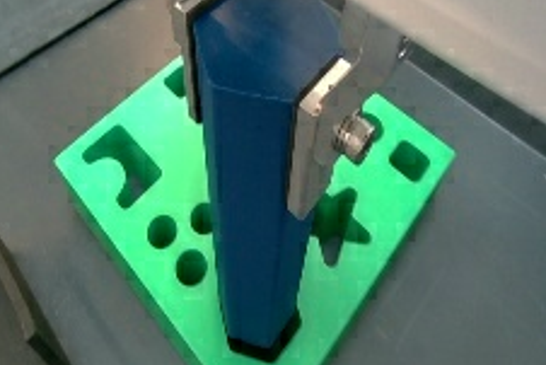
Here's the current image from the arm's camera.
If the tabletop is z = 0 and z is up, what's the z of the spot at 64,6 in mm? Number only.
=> 19
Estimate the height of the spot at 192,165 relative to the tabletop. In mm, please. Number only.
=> 47
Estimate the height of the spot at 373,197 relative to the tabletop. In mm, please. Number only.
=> 48
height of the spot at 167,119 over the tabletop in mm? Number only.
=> 47
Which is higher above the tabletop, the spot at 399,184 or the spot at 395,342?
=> spot at 399,184
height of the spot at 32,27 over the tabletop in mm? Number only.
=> 17
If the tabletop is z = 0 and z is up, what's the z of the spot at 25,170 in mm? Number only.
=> 0
